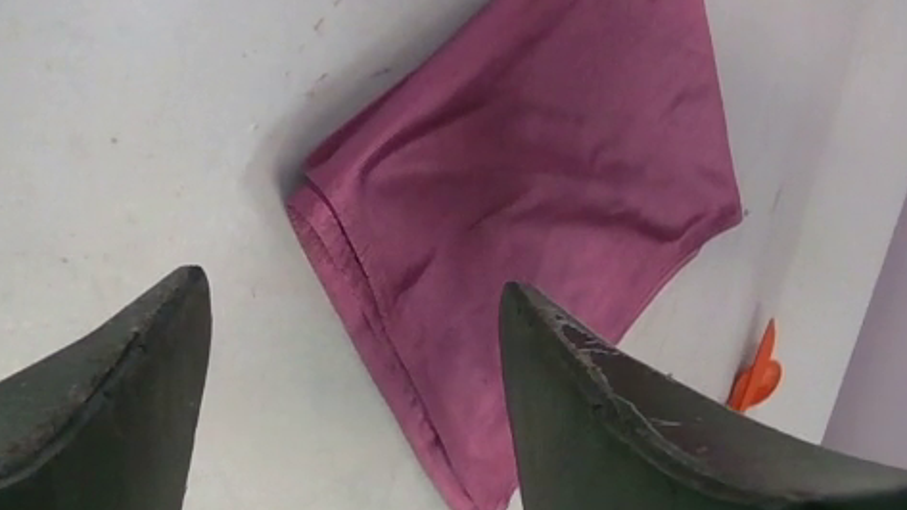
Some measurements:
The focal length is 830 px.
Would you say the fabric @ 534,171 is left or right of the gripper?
right
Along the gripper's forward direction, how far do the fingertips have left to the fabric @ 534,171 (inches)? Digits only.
6.4
